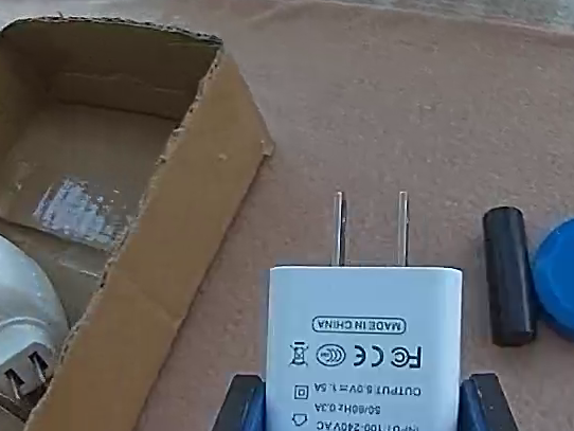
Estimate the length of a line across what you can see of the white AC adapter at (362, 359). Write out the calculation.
Actual span ≈ 3.3 cm
Edge pixels: (266, 358), (460, 361)
Apparent span = √((460 − 266)² + (361 − 358)²) = 194 px
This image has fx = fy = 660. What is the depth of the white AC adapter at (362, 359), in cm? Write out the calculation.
Distance = focal length × actual span ÷ apparent span = 660 × 3.3 ÷ 194 = 11.2 cm
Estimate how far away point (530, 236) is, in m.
0.26
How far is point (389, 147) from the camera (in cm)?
29.3
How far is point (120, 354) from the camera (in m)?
0.22
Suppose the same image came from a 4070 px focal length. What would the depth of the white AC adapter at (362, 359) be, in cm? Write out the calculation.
Distance = focal length × actual span ÷ apparent span = 4070 × 3.3 ÷ 194 = 69.2 cm
